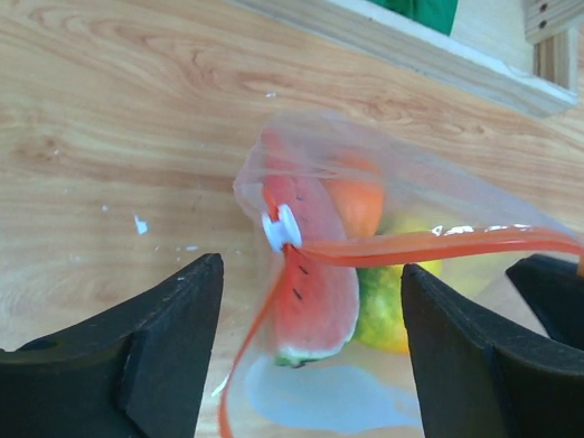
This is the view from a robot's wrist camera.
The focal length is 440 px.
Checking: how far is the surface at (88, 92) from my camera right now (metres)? 0.331 m
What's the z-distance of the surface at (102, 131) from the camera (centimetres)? 33.2 cm
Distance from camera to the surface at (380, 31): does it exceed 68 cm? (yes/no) no
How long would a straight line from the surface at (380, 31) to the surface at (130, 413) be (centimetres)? 39.6 cm
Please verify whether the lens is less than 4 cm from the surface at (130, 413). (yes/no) no
